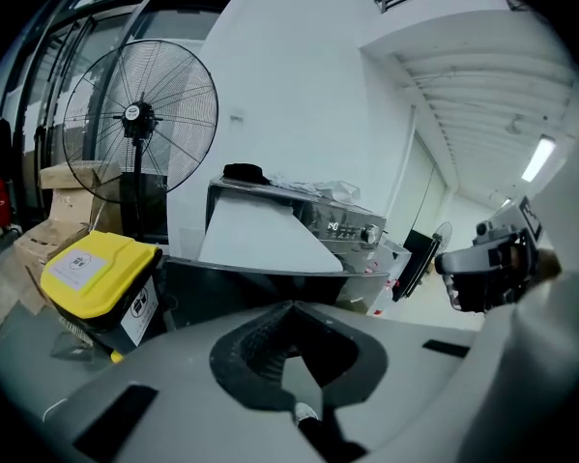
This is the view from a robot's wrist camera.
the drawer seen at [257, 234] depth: 18.1 centimeters
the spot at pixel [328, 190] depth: 54.6 centimeters
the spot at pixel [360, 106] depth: 102.1 centimeters
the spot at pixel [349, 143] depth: 114.3 centimeters
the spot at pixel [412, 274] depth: 151.6 centimeters
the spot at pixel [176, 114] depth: 50.3 centimeters
